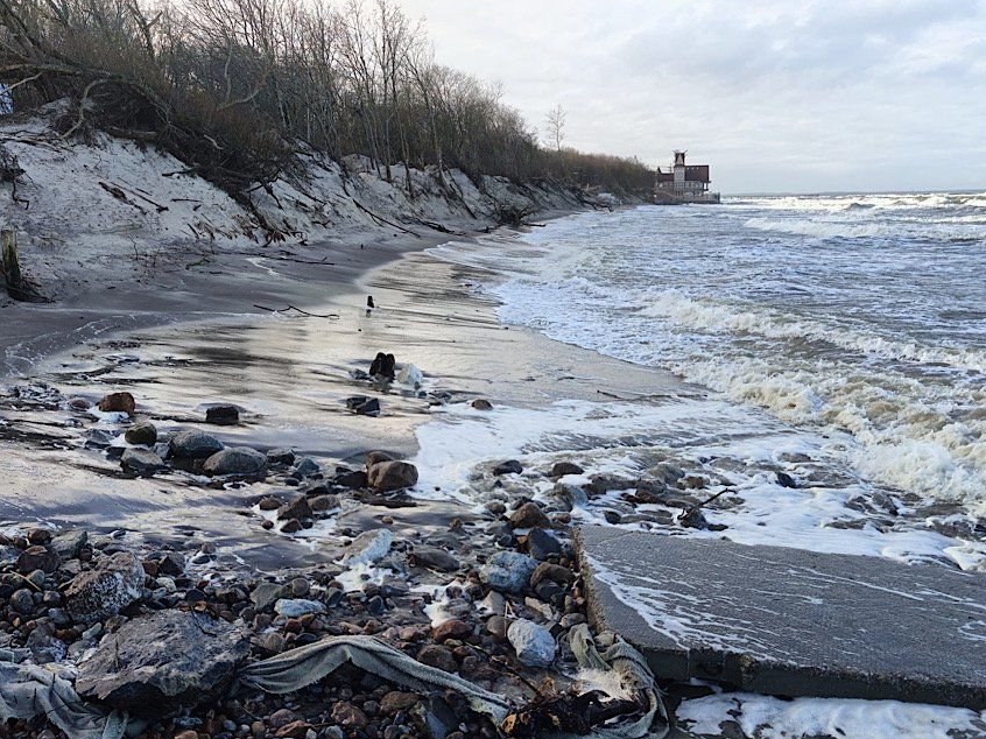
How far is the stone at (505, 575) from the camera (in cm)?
320.5
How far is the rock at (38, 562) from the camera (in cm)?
293.2
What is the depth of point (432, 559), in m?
3.369
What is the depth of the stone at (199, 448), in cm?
442.2
